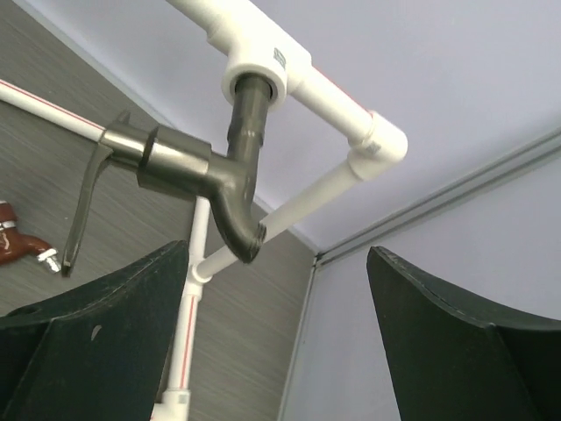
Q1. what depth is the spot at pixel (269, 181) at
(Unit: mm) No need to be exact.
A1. around 730 mm

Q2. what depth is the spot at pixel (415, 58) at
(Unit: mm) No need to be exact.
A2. around 508 mm

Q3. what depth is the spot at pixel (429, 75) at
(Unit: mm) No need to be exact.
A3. around 519 mm

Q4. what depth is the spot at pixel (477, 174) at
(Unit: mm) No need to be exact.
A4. around 596 mm

